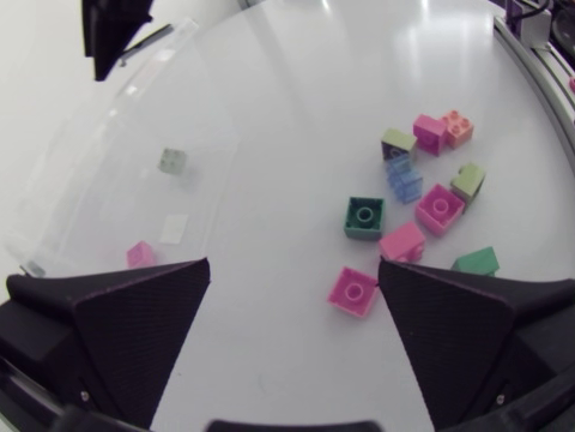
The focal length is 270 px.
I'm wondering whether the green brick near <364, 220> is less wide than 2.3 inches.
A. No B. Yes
B
